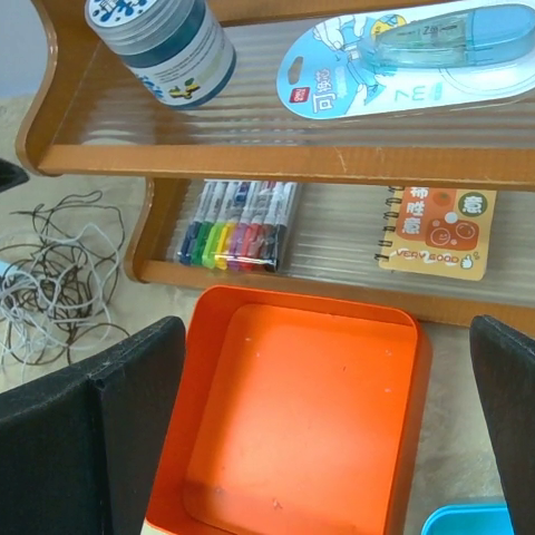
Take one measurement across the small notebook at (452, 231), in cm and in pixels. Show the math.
Actual span ≈ 7.9 cm
Edges: (388, 223), (489, 236)
Span in pixels = sqrt((489 - 388)^2 + (236 - 223)^2) = 102 px
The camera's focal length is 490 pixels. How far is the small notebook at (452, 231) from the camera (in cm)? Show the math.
Depth = focal length * actual span / span in pixels = 490 * 7.9 / 102 = 38.0 cm
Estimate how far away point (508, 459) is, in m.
0.12
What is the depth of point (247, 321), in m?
0.43
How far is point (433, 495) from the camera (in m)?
0.34
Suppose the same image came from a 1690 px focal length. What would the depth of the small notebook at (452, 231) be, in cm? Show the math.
Depth = focal length * actual span / span in pixels = 1690 * 7.9 / 102 = 130.9 cm
